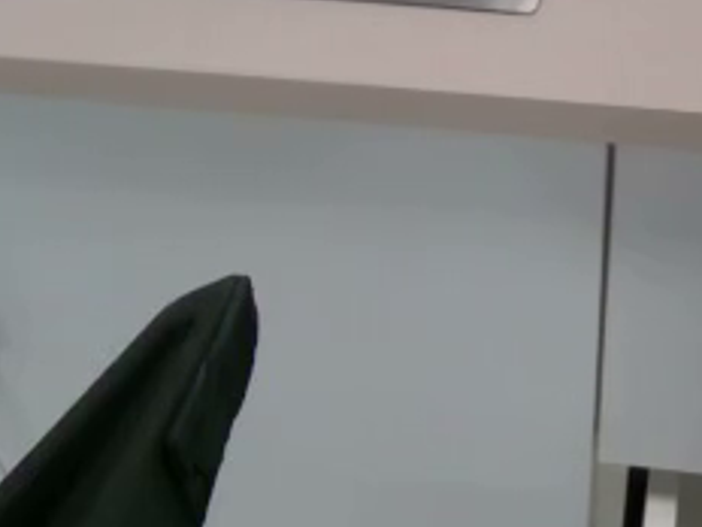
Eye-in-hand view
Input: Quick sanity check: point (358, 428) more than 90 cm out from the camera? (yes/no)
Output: no
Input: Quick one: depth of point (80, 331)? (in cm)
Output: about 55.1 cm
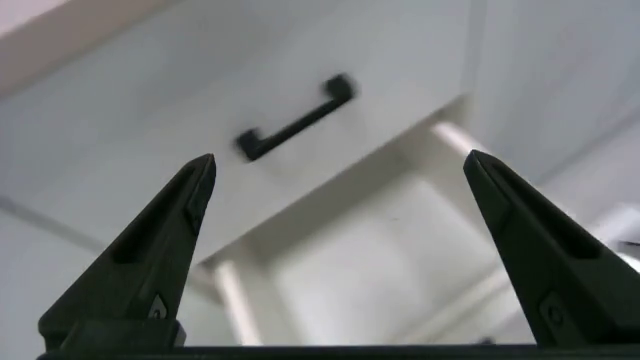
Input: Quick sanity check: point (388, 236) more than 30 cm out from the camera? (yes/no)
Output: yes
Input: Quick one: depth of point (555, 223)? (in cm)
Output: about 9.4 cm
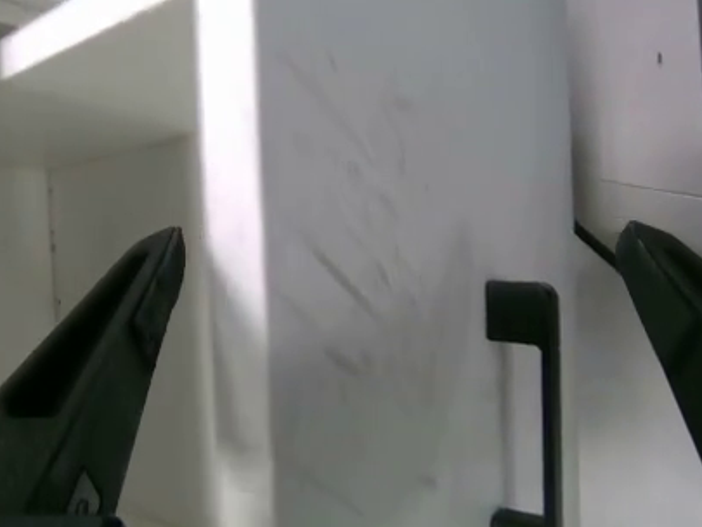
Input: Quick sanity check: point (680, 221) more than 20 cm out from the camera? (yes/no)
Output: yes
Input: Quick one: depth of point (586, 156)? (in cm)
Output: about 39.8 cm
